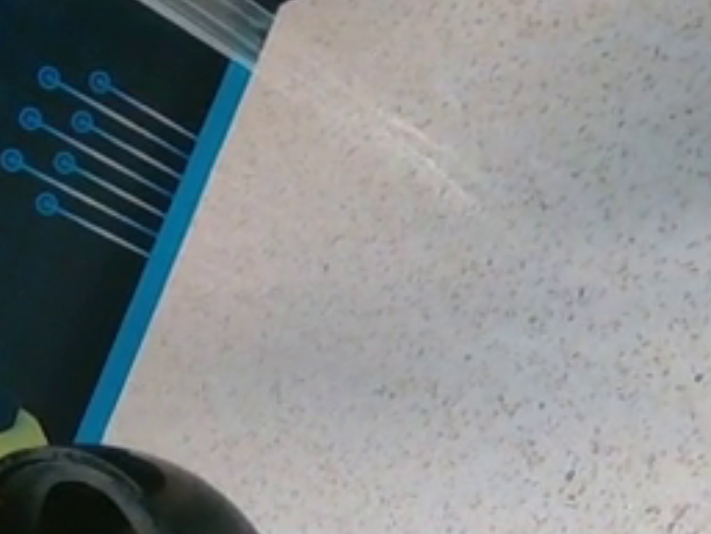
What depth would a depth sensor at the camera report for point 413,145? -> 640 mm
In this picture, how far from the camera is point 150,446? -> 728 mm
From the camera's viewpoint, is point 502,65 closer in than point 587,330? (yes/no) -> no
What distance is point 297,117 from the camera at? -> 781 mm
